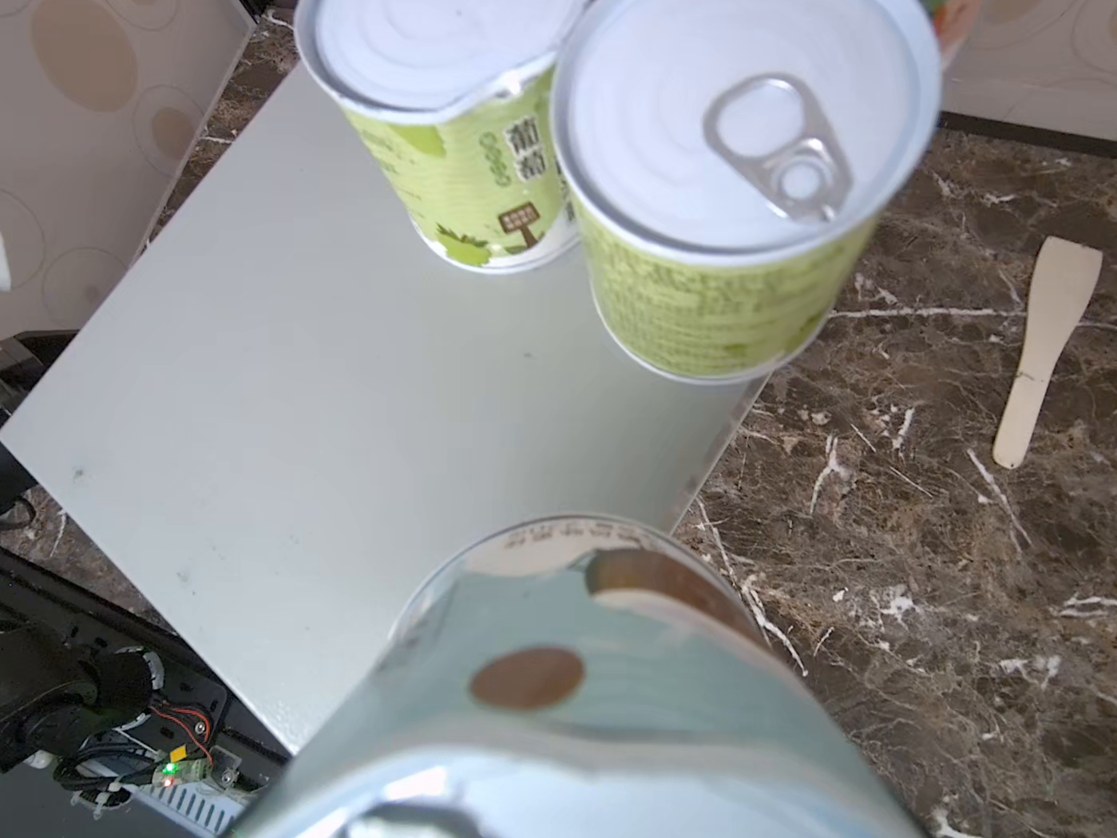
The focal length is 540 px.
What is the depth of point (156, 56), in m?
0.674
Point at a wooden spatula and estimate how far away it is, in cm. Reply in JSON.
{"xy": [1067, 267], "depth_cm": 49.3}
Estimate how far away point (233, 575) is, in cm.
16.7
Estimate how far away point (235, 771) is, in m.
0.497
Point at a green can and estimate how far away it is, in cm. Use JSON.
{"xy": [742, 147], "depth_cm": 10.7}
